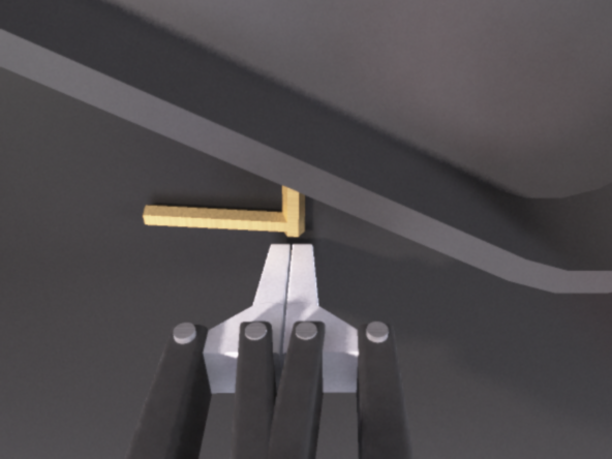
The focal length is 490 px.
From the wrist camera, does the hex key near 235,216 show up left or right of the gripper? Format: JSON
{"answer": "left"}
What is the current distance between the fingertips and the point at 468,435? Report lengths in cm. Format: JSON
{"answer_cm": 11.3}
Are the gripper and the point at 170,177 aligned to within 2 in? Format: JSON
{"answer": true}
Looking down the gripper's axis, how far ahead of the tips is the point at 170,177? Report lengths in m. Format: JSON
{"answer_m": 0.006}
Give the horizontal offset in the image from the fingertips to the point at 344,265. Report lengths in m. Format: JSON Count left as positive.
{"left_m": -0.015}
